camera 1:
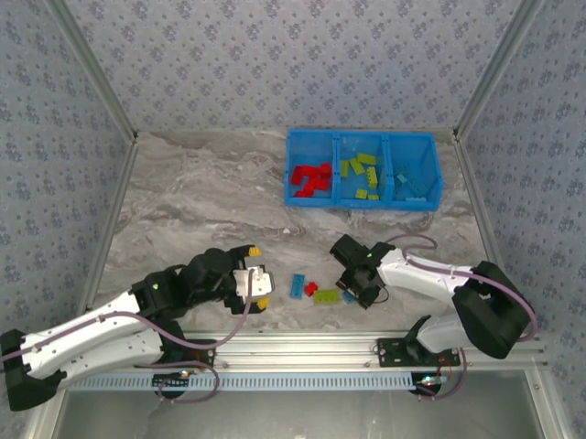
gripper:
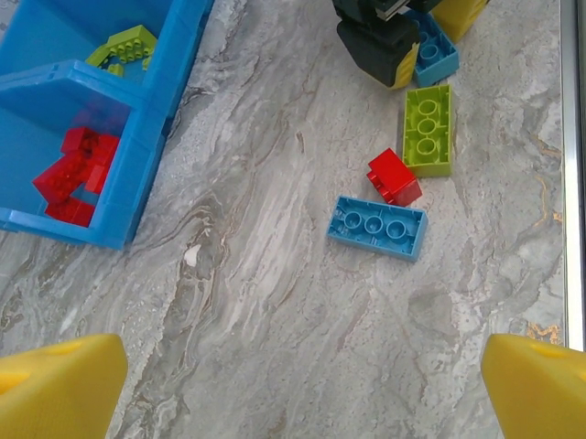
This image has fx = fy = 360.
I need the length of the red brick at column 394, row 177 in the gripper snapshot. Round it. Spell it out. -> Four centimetres.
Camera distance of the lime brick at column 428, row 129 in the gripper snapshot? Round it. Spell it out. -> Twenty-six centimetres.
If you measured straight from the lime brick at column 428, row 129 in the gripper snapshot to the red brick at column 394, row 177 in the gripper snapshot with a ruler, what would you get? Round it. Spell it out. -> Five centimetres.
